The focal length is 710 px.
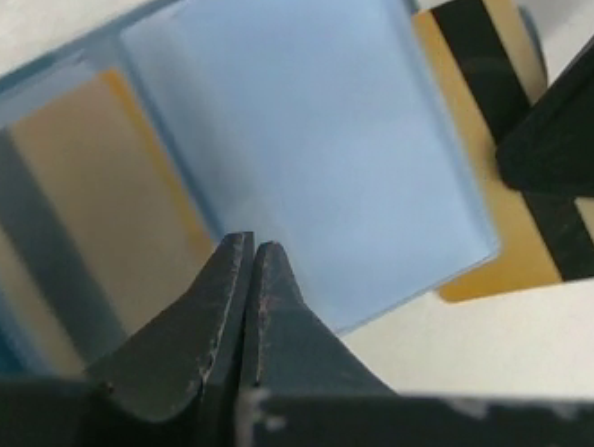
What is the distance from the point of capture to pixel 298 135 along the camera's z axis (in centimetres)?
17.2

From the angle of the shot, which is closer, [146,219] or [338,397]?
[338,397]

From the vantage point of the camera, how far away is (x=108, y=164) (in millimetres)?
155

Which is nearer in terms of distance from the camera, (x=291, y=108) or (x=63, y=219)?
(x=63, y=219)

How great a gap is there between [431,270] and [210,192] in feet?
0.20

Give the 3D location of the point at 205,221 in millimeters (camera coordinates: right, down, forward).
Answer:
(-22, -1, 172)

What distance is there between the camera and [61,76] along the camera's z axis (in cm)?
15.0

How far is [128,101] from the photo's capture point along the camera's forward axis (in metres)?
0.16

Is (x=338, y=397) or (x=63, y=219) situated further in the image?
(x=63, y=219)

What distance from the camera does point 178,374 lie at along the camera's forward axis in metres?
0.08

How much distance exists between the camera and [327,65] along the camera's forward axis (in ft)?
0.55

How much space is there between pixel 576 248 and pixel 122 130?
11.8 cm

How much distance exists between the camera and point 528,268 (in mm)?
191

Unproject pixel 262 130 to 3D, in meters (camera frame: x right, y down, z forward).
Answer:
(-0.008, -0.023, 0.171)

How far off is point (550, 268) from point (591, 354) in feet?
0.27

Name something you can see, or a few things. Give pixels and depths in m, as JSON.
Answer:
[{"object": "credit card", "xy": [515, 51], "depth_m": 0.166}, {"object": "stowed card", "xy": [78, 194], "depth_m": 0.151}]

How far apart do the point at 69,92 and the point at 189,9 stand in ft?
0.12

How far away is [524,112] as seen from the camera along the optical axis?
171 mm
